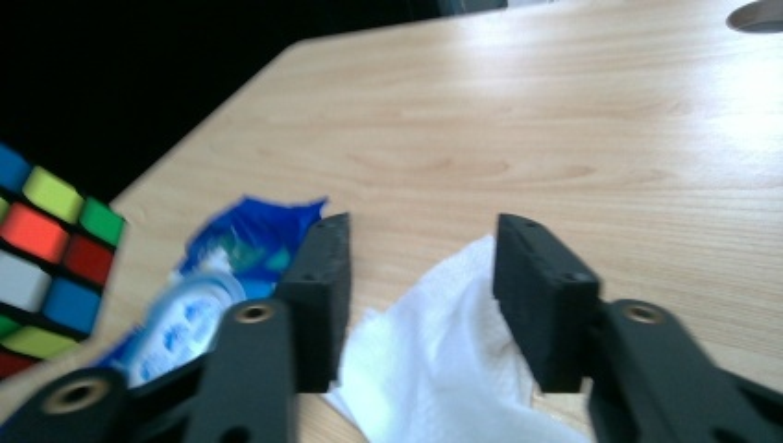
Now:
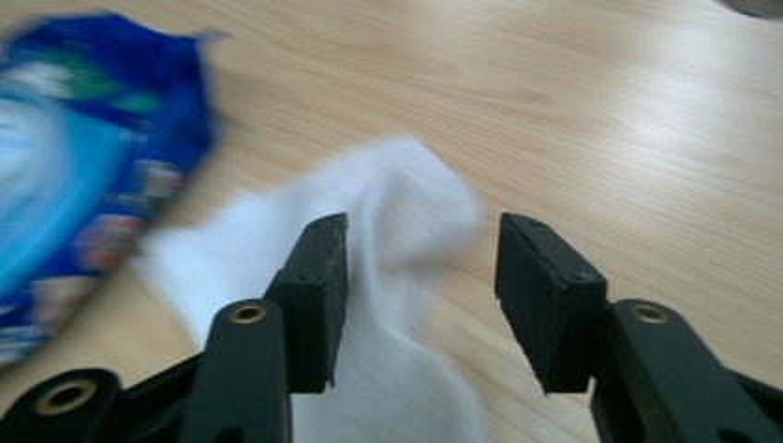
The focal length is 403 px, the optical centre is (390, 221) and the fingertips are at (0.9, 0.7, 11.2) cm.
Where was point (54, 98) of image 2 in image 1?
[232, 273]
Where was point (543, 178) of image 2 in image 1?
[605, 242]
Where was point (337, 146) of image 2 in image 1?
[430, 257]
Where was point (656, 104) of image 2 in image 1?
[695, 146]
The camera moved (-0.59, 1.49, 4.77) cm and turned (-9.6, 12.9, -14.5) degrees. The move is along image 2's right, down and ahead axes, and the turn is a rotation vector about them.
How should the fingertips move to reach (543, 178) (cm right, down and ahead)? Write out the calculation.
In image 1: (605, 242)
Lens distortion: small
Corrected for the turn = (605, 242) rotated by (9.6, -12.9, 14.5) degrees = (497, 214)
Shift in x = 497 - 543 = -46 px
Pixels from centre = 497 - 390 = 107 px
Depth = (focal length * move right - pixels from centre * move ahead) / shift = (403 * (-0.59) - 107 * 4.77) / (-46) = (-237.77 - 510.39) / (-46) = -748.16 / (-46) = 16.3 cm
Right of the camera = (x - centre x) * depth / focal length = (543 - 390) * 16.3 / 403 = 6.2 cm
Down from the camera = (y - centre y) * depth / focal length = (178 - 221) * 16.3 / 403 = -1.7 cm
From the fingertips = (right, down, depth) - fingertips = (6.2, -1.7, 16.3) - (0.9, 0.7, 11.2) = (5.3, -2.4, 5.1) cm
Between the fingers? no
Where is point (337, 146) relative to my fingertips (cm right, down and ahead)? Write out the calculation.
In image 1: (430, 257)
Lens distortion: small
Corrected for the turn = (430, 257) rotated by (9.6, -12.9, 14.5) degrees = (338, 187)
Shift in y = 187 - 146 = 41 px
Pixels from centre = 187 - 221 = -34 px
Depth = (focal length * move down - pixels from centre * move ahead) / shift = (403 * 1.49 - (-34) * 4.77) / 41 = (600.47 - (-162.18)) / 41 = 762.65 / 41 = 18.6 cm
Right of the camera = (x - centre x) * depth / focal length = (337 - 390) * 18.6 / 403 = -2.4 cm
Down from the camera = (y - centre y) * depth / focal length = (146 - 221) * 18.6 / 403 = -3.5 cm
From the fingertips = (right, down, depth) - fingertips = (-2.4, -3.5, 18.6) - (0.9, 0.7, 11.2) = (-3.3, -4.2, 7.4) cm
Between the fingers? no
